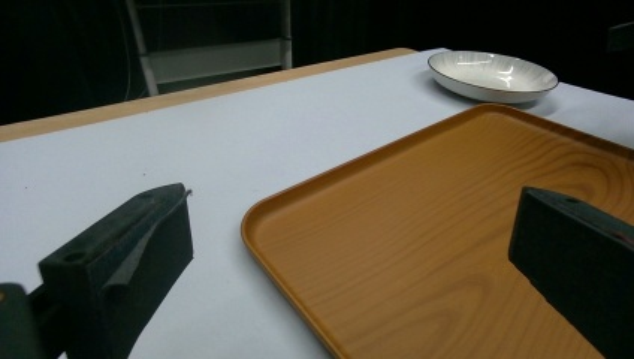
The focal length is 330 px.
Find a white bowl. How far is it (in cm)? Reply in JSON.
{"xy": [492, 78], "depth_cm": 52.0}
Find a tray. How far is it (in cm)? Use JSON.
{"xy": [377, 243], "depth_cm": 23.3}
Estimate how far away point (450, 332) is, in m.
0.181
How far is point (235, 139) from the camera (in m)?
0.348
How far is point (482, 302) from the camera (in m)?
0.197
